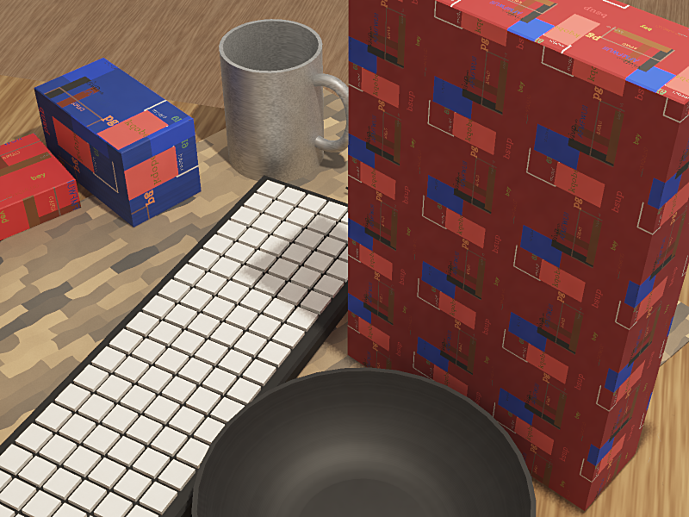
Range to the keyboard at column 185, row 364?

The keyboard at column 185, row 364 sits about 73.6 centimetres away.

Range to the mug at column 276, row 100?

The mug at column 276, row 100 sits about 85.3 centimetres away.

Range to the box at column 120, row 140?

The box at column 120, row 140 sits about 82.7 centimetres away.

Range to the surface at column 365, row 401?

The surface at column 365, row 401 sits about 69.6 centimetres away.

